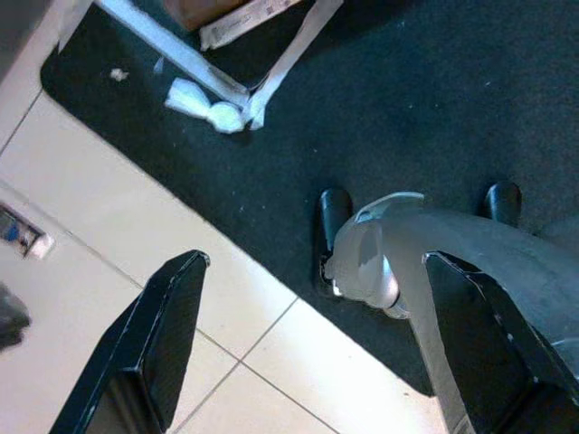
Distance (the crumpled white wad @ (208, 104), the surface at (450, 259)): 58.0 cm.
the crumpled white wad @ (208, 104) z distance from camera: 61.1 cm.
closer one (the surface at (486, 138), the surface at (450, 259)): The surface at (450, 259).
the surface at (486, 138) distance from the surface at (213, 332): 61.3 cm.
